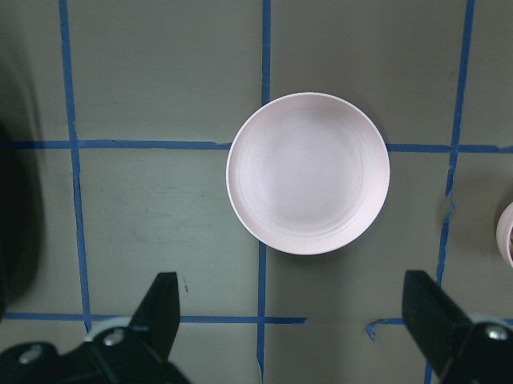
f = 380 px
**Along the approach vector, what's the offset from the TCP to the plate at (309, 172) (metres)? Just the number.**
0.318

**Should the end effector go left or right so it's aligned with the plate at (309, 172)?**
right

